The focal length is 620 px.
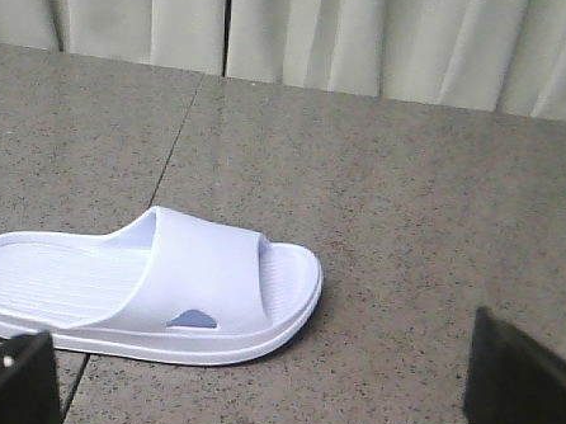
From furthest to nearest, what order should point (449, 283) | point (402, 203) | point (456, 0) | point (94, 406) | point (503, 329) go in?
point (456, 0), point (402, 203), point (449, 283), point (94, 406), point (503, 329)

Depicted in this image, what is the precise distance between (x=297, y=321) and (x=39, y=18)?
52.2 cm

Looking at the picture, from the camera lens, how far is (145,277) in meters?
0.379

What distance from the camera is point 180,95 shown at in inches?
27.41

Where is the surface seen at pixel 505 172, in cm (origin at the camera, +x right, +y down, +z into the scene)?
(22.4, -4.1, 64.8)

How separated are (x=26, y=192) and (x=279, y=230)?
21.6 centimetres

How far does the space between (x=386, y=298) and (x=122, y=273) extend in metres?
0.194

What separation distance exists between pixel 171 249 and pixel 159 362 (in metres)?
0.072

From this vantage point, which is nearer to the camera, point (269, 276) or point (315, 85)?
point (269, 276)

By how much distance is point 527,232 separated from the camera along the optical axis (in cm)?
56.5

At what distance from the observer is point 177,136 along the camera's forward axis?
24.52 inches

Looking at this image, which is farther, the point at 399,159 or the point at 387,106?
the point at 387,106

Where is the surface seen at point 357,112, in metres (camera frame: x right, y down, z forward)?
(0.085, -0.114, 0.720)

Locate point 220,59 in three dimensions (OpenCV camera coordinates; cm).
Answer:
(-7.5, -18.3, 74.2)

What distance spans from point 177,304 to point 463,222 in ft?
0.965

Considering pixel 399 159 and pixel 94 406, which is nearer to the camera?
pixel 94 406

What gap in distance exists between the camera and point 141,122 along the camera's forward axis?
63.7cm

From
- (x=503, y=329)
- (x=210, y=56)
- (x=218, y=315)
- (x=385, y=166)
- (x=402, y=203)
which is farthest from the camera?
(x=210, y=56)

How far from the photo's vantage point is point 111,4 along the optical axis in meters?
0.716

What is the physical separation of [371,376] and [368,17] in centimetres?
43.1

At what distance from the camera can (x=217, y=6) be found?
2.302 feet

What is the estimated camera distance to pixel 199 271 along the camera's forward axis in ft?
1.304

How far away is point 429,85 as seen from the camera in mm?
751
